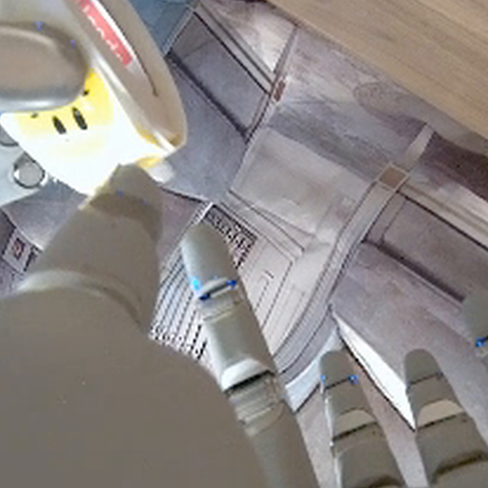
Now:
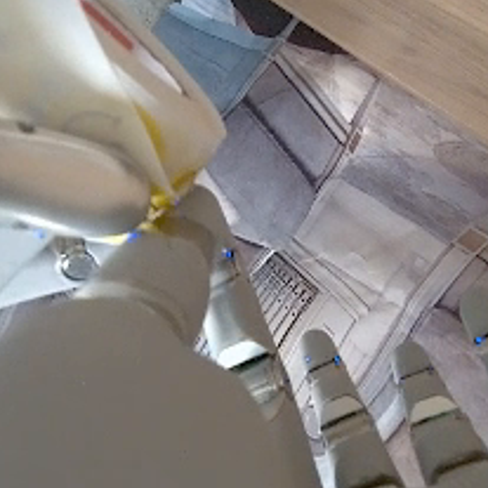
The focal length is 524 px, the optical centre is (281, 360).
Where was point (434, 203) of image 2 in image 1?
[357, 145]
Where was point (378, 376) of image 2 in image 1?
[316, 313]
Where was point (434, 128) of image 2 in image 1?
[353, 71]
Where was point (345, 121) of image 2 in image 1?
[268, 70]
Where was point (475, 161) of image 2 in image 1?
[391, 101]
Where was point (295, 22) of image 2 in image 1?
out of view
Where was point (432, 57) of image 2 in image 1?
[339, 3]
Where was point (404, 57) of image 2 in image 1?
[315, 4]
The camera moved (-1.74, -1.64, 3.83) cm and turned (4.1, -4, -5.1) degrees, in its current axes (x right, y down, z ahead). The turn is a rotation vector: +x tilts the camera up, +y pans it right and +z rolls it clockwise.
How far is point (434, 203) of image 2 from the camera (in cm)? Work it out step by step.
In image 1: (357, 145)
Lens distortion: small, but non-square pixels can throw off triangulation
Depth by eye: about 52.5 cm
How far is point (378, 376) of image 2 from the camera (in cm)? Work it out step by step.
In image 1: (316, 313)
Lens distortion: small
Without the rotation = (316, 313) rotated by (-4.1, 4, 5.1) degrees = (355, 355)
Disparity in x = 355 - 378 = -23 px
Pixels from centre = 355 - 281 = 74 px
Depth = (focal length * move right - pixels from centre * move ahead) / disparity = (524 * (-1.74) - 74 * 3.83) / (-23) = (-911.76 - 283.42) / (-23) = -1195.18 / (-23) = 52.0 cm
